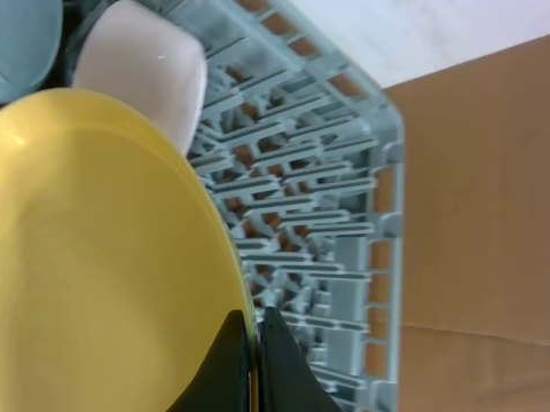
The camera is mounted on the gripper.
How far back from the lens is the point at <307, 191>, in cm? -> 44.8 centimetres
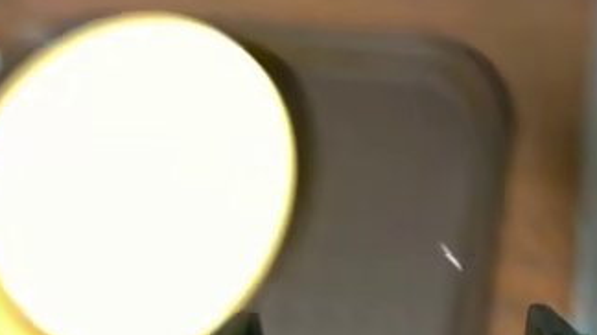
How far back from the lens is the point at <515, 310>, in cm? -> 25.2 centimetres
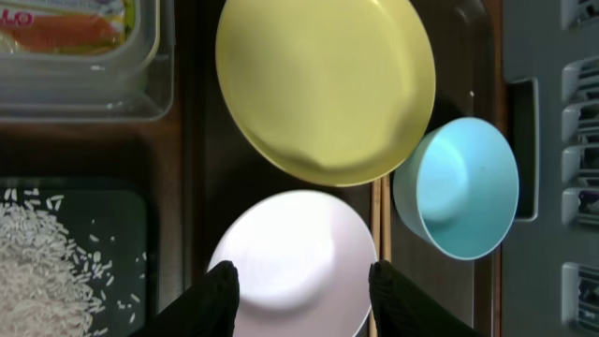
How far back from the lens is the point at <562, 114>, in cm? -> 29.3 centimetres
